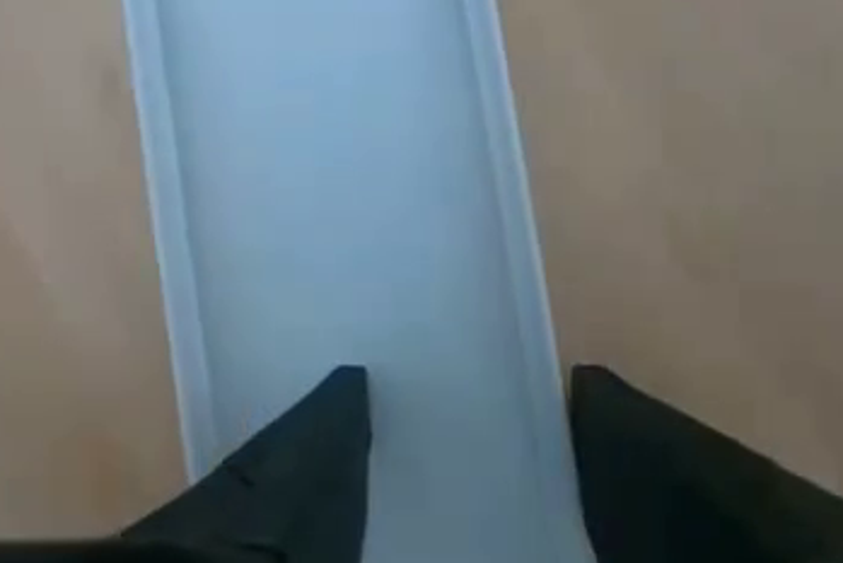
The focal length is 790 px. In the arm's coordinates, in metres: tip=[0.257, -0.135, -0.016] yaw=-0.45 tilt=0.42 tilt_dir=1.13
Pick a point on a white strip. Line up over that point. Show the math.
White strip: at (346, 233)
Going straight down, the gripper lands at: (472, 389)
Gap right in the picture ≈ -0.018 m
Gap up in the picture ≈ 0.021 m
Picture right, in the arm's axes = (cos(yaw), sin(yaw)) = (cos(-0.45), sin(-0.45)) = (0.900, -0.435)
Picture up, in the arm's axes = (-sin(yaw), cos(yaw)) = (0.435, 0.900)
Move = gap right · picture right + gap up · picture up = -0.018 · (0.900, -0.435) + 0.021 · (0.435, 0.900) = (-0.007, 0.027) m
Goal = tip + move = (0.257, -0.135) + (-0.007, 0.027) = (0.250, -0.108) m
Length of the move = √((-0.007)² + 0.027²) = 0.028 m
Lined up before the move (within 0.02 m)? 0.028 ≥ 0.02, so no
